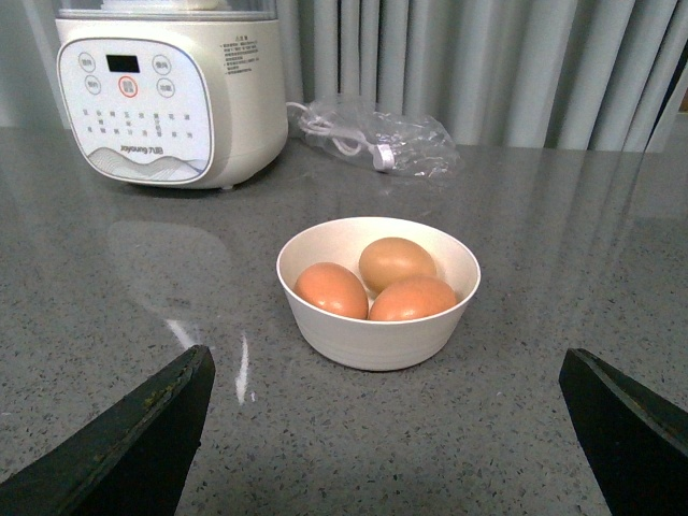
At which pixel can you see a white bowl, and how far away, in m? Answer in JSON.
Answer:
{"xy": [376, 334], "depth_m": 0.209}

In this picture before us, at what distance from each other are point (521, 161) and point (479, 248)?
282mm

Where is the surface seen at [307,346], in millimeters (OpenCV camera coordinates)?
(-22, 49, 254)

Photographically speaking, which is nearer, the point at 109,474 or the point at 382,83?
the point at 109,474

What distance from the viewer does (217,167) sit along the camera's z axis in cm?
41.8

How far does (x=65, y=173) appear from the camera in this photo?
519mm

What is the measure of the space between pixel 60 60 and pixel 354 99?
0.35 metres

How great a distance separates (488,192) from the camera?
47.7cm

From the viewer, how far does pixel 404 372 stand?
23.7 centimetres

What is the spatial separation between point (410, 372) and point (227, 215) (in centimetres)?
25.6

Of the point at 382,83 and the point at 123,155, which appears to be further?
the point at 382,83

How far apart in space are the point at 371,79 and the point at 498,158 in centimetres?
21.0

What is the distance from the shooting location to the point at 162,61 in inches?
14.31

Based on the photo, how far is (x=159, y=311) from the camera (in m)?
0.28

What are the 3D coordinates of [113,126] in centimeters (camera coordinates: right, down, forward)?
(-21.7, -12.8, 39.8)

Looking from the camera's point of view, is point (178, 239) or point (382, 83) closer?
point (178, 239)

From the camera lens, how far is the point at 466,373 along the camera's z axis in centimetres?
23.6

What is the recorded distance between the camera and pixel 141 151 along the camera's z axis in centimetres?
40.6
